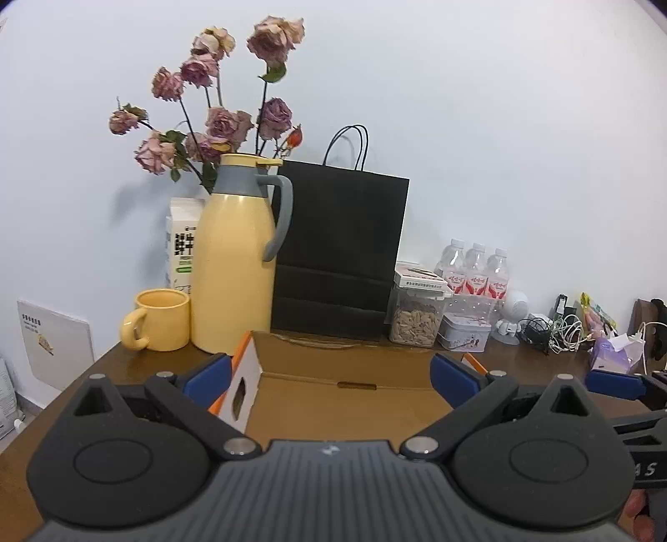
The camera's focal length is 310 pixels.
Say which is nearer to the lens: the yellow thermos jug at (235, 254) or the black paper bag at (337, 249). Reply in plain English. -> Comparing the yellow thermos jug at (235, 254) with the black paper bag at (337, 249), the nearer to the camera is the yellow thermos jug.
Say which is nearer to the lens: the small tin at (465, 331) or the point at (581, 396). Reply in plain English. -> Comparing the small tin at (465, 331) with the point at (581, 396), the nearer to the camera is the point at (581, 396).
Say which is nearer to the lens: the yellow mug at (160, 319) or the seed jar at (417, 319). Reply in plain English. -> Comparing the yellow mug at (160, 319) with the seed jar at (417, 319), the nearer to the camera is the yellow mug.
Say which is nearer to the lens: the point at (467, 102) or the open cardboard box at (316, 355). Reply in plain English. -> Comparing the point at (467, 102) with the open cardboard box at (316, 355), the nearer to the camera is the open cardboard box at (316, 355).
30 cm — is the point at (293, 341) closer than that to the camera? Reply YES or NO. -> NO
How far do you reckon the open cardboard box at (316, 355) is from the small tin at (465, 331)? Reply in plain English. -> Going straight from the open cardboard box at (316, 355) to the small tin at (465, 331) covers 349 mm.
